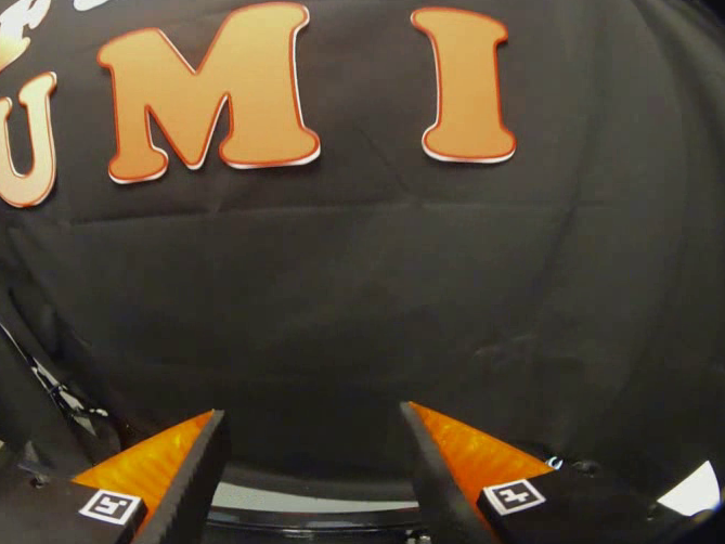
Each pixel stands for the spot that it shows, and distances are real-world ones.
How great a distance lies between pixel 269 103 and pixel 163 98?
19.0 cm

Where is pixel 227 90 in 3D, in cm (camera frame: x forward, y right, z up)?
(46.3, -20.1, 33.2)

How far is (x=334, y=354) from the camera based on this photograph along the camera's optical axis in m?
0.683

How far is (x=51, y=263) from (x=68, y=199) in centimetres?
22.7

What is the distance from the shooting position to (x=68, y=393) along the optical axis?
823 mm

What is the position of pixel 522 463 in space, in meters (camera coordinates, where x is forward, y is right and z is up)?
(0.093, 0.057, -0.071)

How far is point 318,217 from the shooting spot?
1.845 ft

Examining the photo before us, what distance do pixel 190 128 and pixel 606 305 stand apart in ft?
2.969

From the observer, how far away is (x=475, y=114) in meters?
0.505

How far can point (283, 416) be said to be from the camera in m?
0.783

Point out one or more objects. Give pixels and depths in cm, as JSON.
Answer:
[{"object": "black cloth wall", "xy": [311, 305], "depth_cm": 63.4}]

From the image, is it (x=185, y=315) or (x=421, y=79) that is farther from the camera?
(x=185, y=315)

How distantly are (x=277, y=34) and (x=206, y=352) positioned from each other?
2.390 ft

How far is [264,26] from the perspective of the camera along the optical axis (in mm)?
421

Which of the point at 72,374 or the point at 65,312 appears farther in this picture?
the point at 72,374

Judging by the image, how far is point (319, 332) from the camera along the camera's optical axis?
66.0cm

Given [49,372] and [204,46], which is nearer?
[204,46]

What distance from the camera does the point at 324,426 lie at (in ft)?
2.587
